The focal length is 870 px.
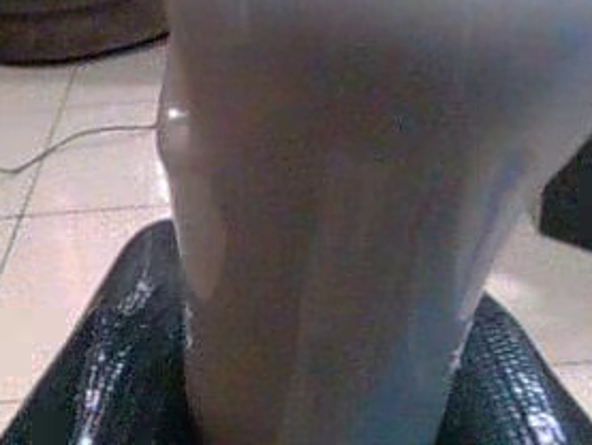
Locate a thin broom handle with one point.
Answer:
[372,78]

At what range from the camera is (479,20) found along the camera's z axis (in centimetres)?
5.9

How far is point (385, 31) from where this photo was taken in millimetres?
58

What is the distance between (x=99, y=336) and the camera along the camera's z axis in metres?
0.069

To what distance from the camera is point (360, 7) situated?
5.8 centimetres
